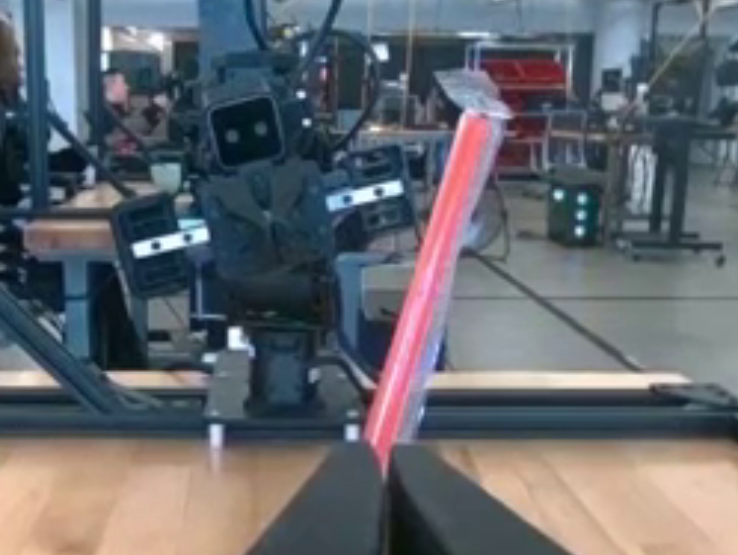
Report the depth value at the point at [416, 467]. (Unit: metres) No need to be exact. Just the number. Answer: 0.10
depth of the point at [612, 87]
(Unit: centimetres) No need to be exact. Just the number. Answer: 510
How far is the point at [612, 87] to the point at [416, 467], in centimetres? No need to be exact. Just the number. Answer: 524
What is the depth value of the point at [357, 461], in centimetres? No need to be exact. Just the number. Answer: 10
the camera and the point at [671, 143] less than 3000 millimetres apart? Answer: No.
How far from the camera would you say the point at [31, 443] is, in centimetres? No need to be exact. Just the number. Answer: 73
